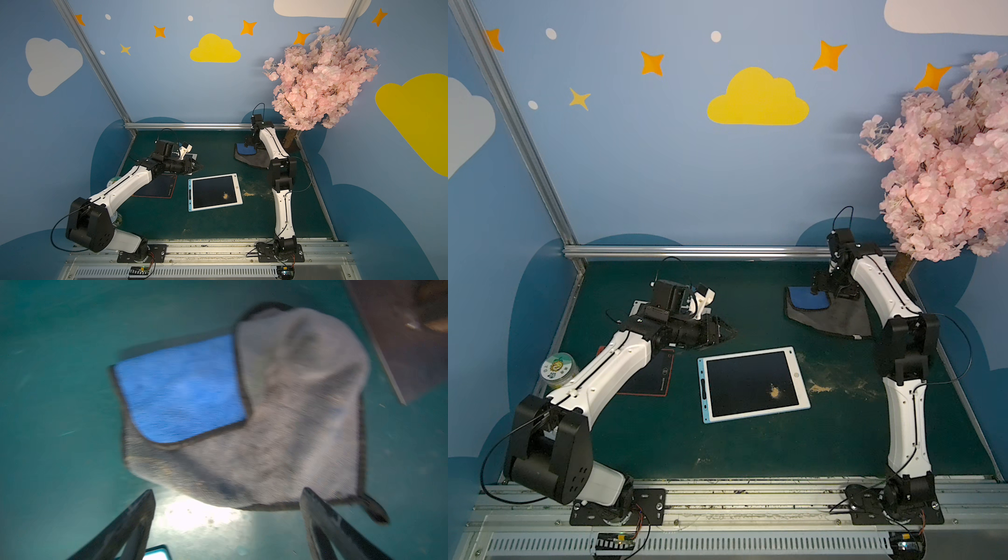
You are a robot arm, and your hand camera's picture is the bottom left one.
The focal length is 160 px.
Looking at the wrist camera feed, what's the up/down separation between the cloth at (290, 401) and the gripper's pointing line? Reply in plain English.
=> Move 1.8 cm up.
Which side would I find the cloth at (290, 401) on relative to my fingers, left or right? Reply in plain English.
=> Easy: right.
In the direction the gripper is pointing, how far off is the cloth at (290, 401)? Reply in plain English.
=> That'd be 10.5 cm.
